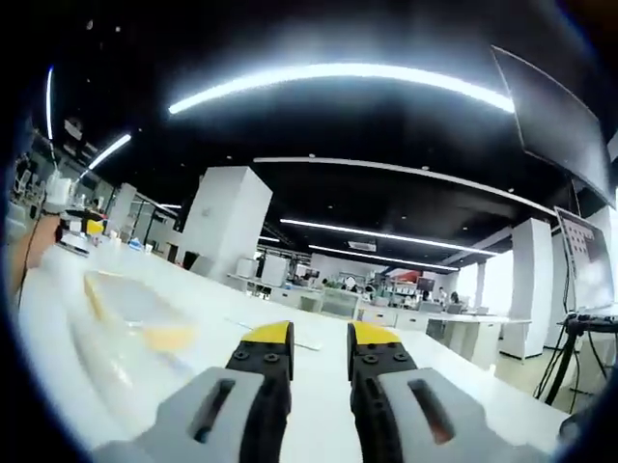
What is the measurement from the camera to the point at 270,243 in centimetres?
525.2

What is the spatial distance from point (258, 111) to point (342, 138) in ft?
3.823

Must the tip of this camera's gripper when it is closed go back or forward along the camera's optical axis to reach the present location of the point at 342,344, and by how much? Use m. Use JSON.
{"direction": "forward", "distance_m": 0.409}

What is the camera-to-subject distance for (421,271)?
5.163m

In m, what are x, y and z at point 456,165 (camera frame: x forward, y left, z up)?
(2.193, -1.868, 0.955)

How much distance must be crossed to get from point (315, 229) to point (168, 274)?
4.364 metres

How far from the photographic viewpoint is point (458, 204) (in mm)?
2964

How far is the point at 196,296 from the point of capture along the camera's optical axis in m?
0.634

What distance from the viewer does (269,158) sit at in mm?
3102

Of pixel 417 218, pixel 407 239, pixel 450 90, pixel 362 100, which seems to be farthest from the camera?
pixel 407 239

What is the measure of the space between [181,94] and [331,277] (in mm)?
4921

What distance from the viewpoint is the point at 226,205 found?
10.079 ft

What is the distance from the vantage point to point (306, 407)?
0.617 feet

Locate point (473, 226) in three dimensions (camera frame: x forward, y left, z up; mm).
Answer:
(3416, -3288, 196)

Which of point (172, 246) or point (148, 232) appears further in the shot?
point (148, 232)

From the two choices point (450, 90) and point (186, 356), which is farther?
point (450, 90)

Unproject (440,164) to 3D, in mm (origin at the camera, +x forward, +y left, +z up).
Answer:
(2295, -1659, 969)

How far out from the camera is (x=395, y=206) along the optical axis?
12.036 ft

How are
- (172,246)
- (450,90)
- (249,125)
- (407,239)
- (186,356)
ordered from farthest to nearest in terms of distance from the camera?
(407,239)
(172,246)
(249,125)
(450,90)
(186,356)

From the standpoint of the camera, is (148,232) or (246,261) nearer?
(246,261)

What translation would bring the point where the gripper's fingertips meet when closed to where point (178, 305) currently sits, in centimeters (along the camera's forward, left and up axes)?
(31.4, 40.3, -14.0)

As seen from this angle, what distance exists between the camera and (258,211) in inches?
146.70

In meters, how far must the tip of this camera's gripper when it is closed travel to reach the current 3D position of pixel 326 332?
0.616

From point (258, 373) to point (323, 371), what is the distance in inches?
12.87

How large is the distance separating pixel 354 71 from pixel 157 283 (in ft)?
6.779

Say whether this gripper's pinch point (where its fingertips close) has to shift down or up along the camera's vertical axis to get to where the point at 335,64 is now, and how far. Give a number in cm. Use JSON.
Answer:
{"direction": "up", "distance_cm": 158.7}

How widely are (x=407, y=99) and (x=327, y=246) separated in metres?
4.349
